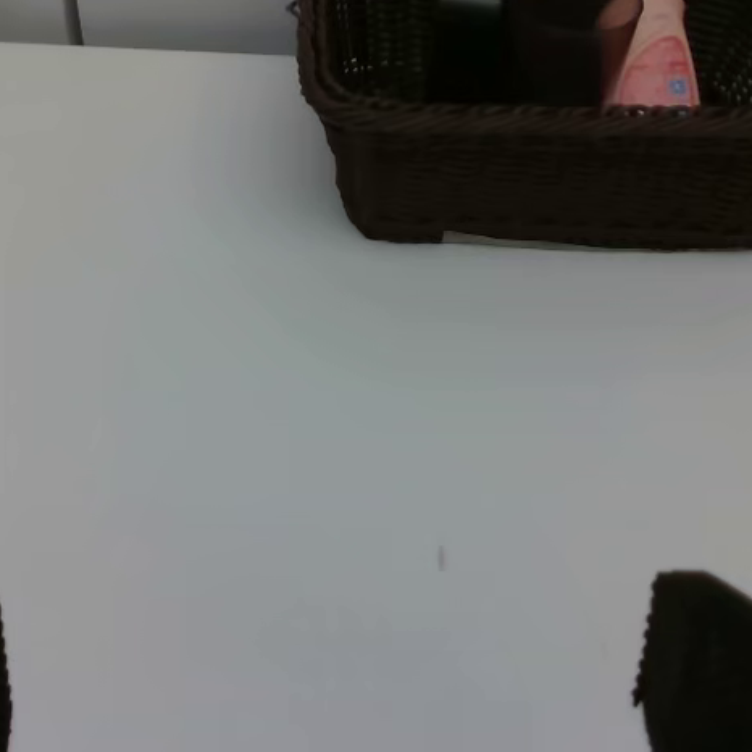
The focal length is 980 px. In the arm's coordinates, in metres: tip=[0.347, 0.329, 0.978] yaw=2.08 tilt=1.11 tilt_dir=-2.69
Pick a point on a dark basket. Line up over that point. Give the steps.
Dark basket: at (710, 178)
Going straight down, the gripper lands: below the image
Gap right in the image ≈ 0.223 m
Gap up in the image ≈ 0.328 m
Image right, in the arm's axes = (cos(yaw), sin(yaw)) = (cos(2.08), sin(2.08)) = (-0.487, 0.873)
Image up, in the arm's axes = (-sin(yaw), cos(yaw)) = (-0.873, -0.487)
Move = gap right * image right + gap up * image up = 0.223 * (-0.487, 0.873) + 0.328 * (-0.873, -0.487) = (-0.395, 0.035) m
Goal = tip + move = (0.347, 0.329) + (-0.395, 0.035) = (-0.048, 0.364) m
Distance to move = sqrt((-0.395)^2 + 0.035^2) = 0.397 m
Lined up to begin with (within 0.02 m)? 0.397 >= 0.02, so no
